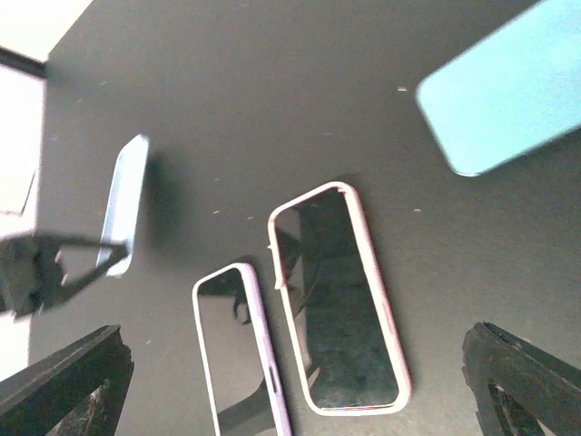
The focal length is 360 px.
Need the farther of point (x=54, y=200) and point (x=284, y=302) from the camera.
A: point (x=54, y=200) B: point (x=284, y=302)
A
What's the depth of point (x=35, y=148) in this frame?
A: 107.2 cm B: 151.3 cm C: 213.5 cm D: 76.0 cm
D
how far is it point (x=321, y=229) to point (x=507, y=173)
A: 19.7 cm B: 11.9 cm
B
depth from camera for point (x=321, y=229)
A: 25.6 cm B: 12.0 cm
A
